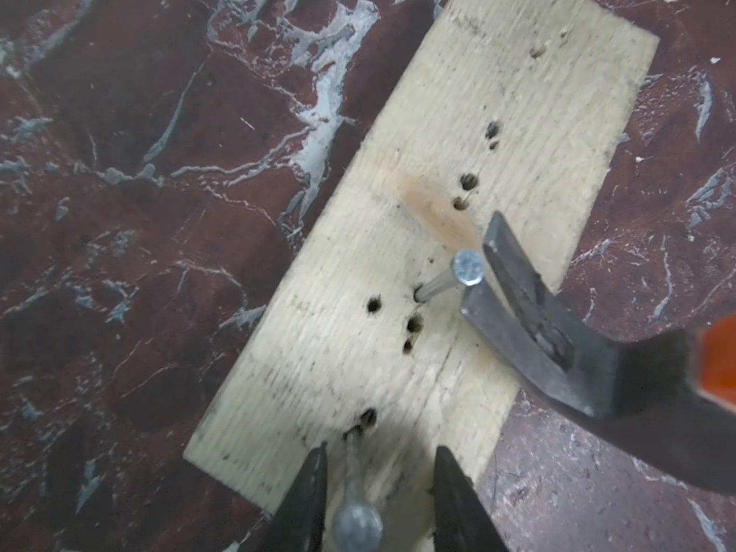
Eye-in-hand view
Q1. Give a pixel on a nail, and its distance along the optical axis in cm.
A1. (467,269), 6.7 cm

